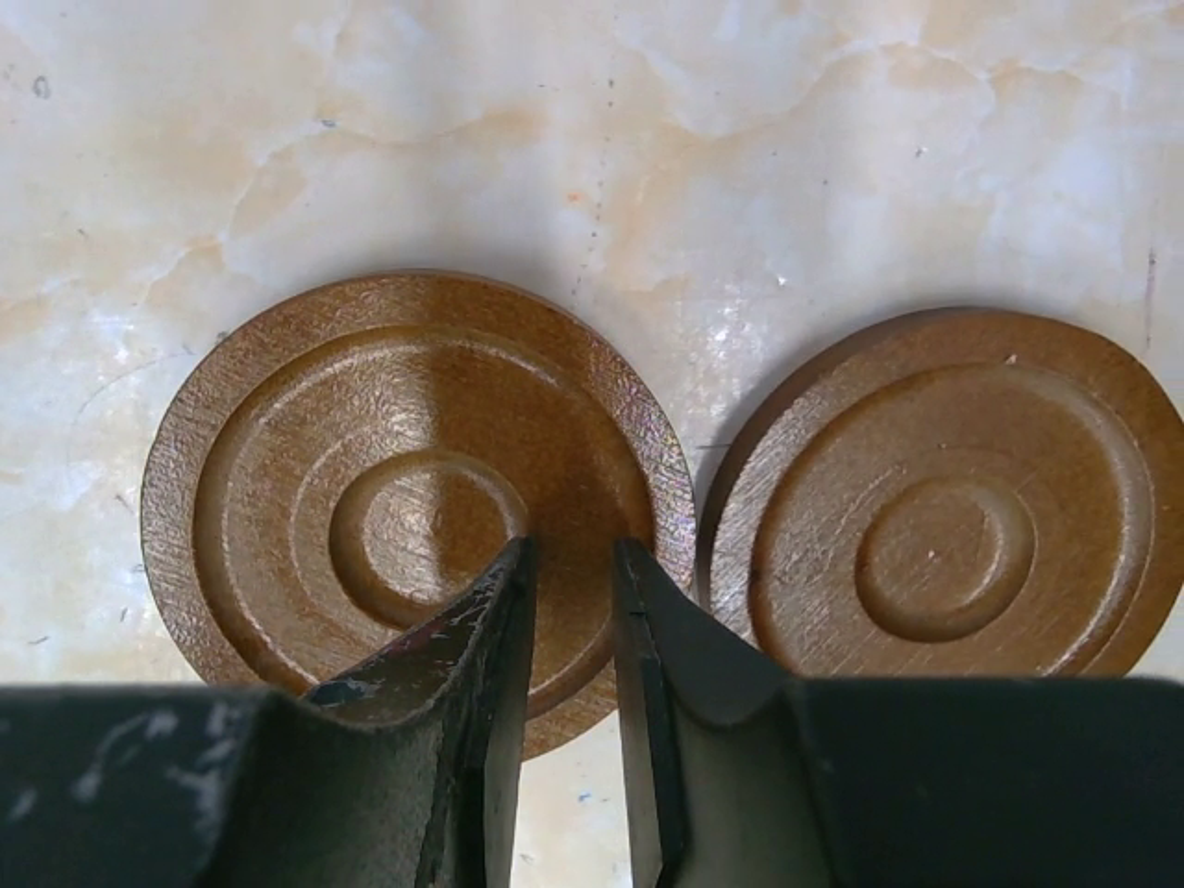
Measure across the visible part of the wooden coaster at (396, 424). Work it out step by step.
Physical size ≈ 10.7 cm
Edge pixels: (157, 437), (691, 559)
Apparent size = √((691 - 157)² + (559 - 437)²) = 548 px
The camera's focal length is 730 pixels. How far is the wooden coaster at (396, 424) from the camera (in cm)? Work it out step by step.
Depth = focal length · physical size / apparent size = 730 · 10.7 / 548 = 14.3 cm
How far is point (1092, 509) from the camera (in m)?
0.16
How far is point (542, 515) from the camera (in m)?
0.15
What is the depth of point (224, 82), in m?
0.13
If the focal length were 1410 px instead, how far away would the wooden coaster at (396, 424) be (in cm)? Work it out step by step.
Depth = focal length · physical size / apparent size = 1410 · 10.7 / 548 = 27.5 cm
